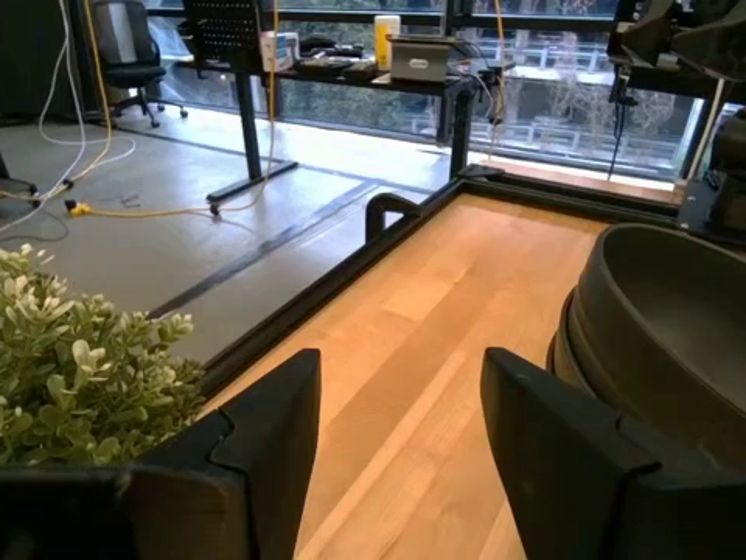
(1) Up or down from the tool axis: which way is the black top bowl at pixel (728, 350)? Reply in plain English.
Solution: To aim directly at the black top bowl at pixel (728, 350), the end effector must shift, in its own frame, down.
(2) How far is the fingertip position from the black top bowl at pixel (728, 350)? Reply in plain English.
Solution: The gap from the gripper tips to the black top bowl at pixel (728, 350) is around 0.244m.
